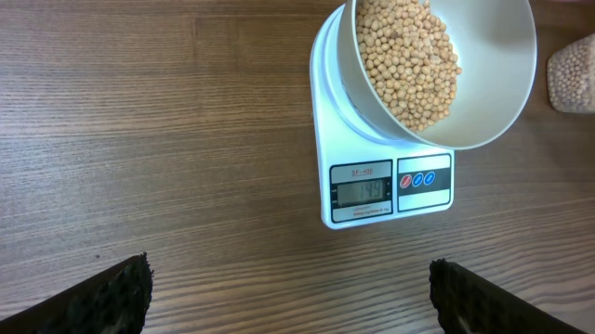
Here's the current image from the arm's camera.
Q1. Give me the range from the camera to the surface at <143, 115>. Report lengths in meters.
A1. Maybe 0.250 m.

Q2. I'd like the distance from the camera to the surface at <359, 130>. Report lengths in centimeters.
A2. It's 27.3 cm away.

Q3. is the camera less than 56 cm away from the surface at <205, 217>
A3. yes

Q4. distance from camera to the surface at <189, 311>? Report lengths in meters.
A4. The camera is 0.258 m from the surface at <189, 311>.

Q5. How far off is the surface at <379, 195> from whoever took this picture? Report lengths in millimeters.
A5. It's roughly 294 mm from the lens.

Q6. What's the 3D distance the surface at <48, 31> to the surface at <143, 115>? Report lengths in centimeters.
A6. Around 9.2 cm.

